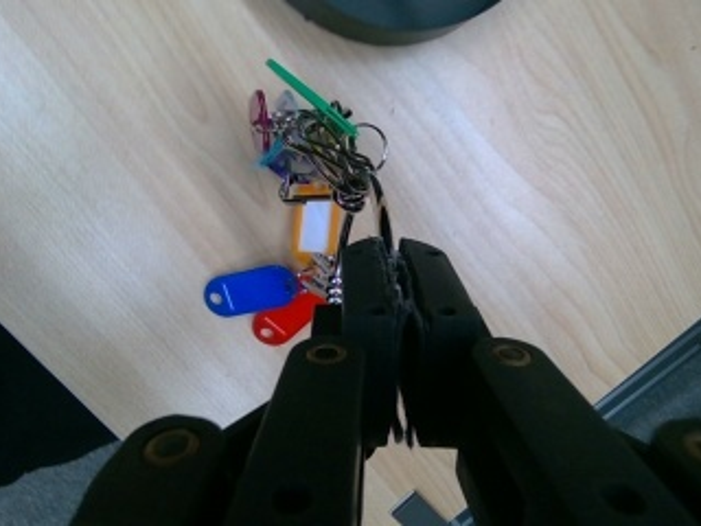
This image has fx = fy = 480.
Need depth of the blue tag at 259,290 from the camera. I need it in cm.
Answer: 23.4
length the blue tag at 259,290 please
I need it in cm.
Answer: 4.6
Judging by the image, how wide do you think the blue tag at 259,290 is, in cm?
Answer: 2.2
